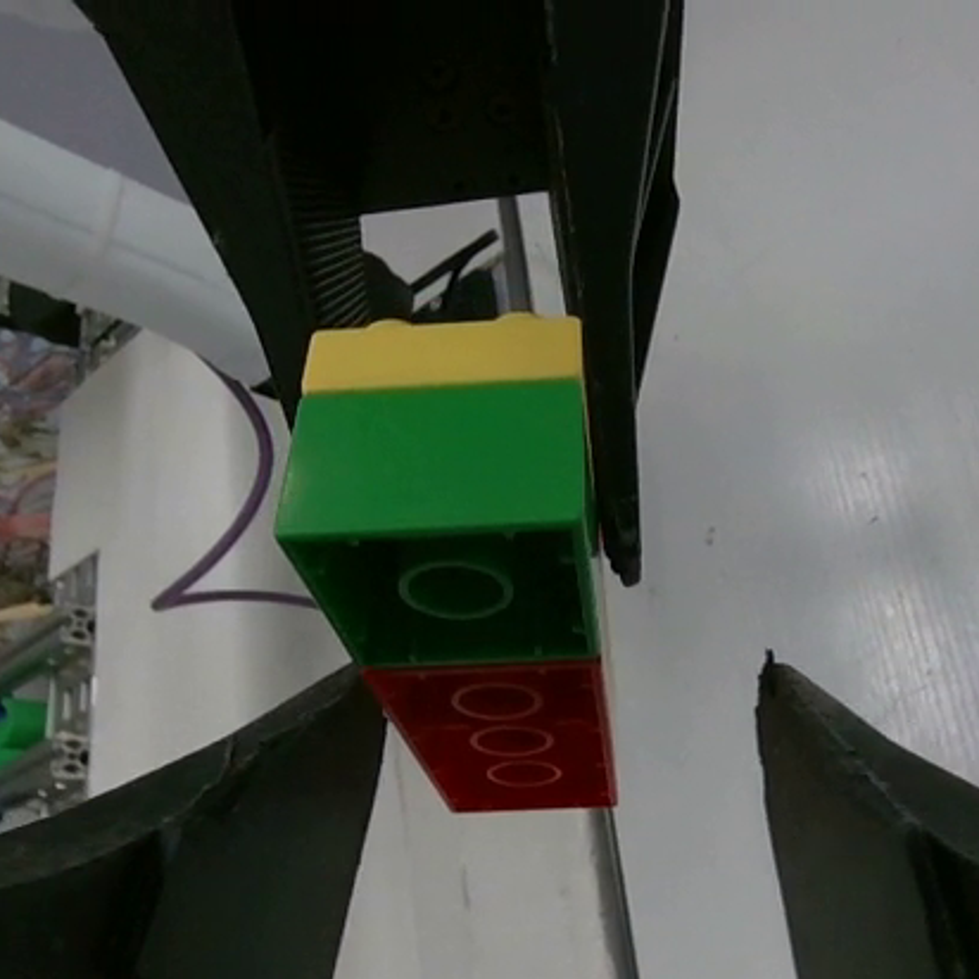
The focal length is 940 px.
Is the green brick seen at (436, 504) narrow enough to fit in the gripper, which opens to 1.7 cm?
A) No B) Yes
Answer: A) No
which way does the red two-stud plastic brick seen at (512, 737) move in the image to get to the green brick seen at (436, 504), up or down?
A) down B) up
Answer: B) up
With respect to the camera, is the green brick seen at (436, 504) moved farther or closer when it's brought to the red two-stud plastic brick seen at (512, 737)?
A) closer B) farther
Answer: B) farther
